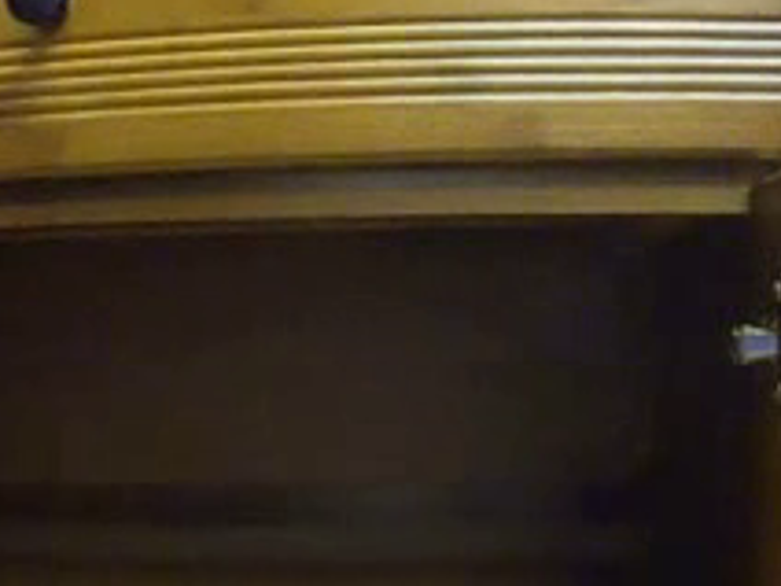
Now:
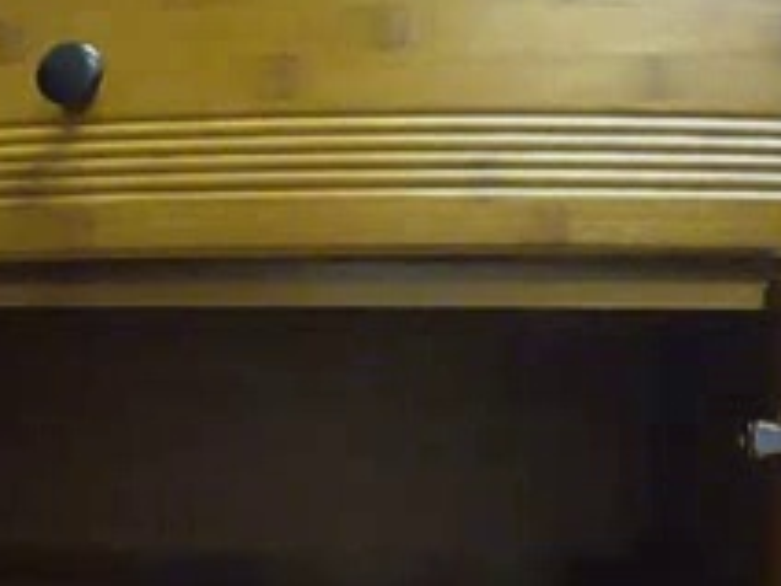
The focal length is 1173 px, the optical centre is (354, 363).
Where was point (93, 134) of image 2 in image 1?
[65, 53]
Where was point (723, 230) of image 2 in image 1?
[703, 131]
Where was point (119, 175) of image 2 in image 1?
[91, 91]
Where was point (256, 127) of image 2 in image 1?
[226, 39]
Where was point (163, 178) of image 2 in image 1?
[135, 93]
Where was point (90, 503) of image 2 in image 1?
[94, 440]
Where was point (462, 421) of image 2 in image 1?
[465, 352]
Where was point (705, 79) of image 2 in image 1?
out of view
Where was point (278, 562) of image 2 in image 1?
[283, 496]
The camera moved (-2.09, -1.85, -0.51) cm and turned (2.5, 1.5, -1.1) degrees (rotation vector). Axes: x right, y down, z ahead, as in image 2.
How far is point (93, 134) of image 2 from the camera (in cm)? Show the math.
Match in image 1: (65, 53)
Lens distortion: too large to triangulate
Estimated depth ≈ 44.1 cm
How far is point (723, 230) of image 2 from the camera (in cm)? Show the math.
Match in image 1: (703, 131)
Lens distortion: too large to triangulate
Estimated depth ≈ 42.6 cm
